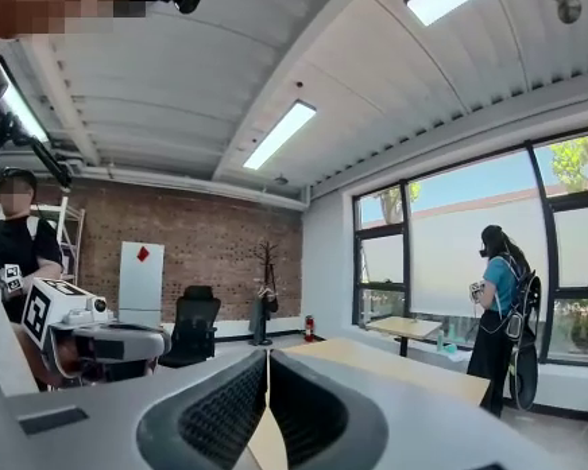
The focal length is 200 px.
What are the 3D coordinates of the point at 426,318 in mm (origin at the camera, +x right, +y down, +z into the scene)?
(1784, 1065, 2360)

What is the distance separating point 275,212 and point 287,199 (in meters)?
0.432

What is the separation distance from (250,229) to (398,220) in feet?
7.977

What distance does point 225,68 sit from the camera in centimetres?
140.7

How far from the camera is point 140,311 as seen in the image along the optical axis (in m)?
1.979

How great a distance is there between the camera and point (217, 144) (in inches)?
98.08

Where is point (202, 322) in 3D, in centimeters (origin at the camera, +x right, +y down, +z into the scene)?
(-96.1, 93.4, 191.5)

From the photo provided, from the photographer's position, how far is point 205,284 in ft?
9.965

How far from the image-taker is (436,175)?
8.056ft

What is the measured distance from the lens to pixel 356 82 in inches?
63.59

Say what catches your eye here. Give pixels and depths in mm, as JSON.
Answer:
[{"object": "table", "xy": [379, 361], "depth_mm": 998}]

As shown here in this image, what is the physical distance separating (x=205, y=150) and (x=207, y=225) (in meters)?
1.273

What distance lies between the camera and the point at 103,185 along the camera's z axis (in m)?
2.330

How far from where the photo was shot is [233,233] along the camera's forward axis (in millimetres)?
3414

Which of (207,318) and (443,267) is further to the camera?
(443,267)

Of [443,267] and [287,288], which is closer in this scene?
[443,267]

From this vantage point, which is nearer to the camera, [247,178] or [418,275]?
[418,275]

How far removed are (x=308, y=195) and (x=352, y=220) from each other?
0.976 meters
